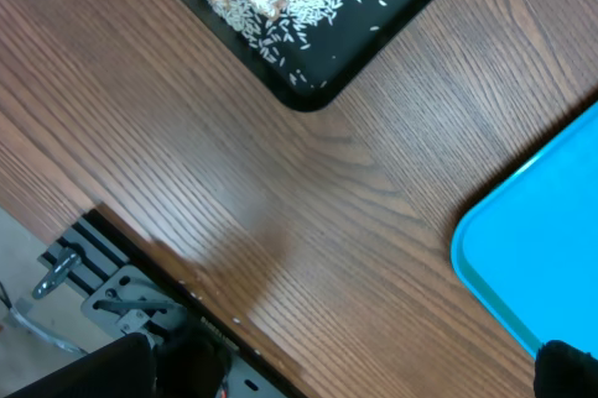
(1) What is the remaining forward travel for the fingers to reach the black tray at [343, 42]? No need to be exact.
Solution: 25 cm or so.
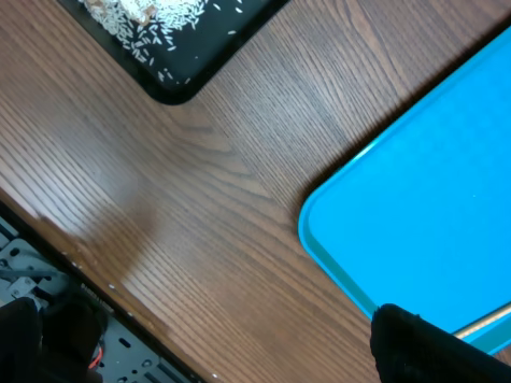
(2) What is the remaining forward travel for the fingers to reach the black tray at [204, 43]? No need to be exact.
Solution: 26 cm or so.
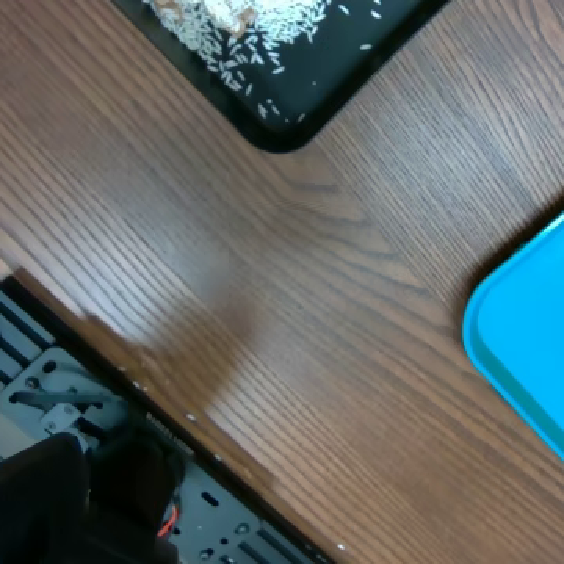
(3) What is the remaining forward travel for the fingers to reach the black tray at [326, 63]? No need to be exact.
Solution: 25 cm or so.
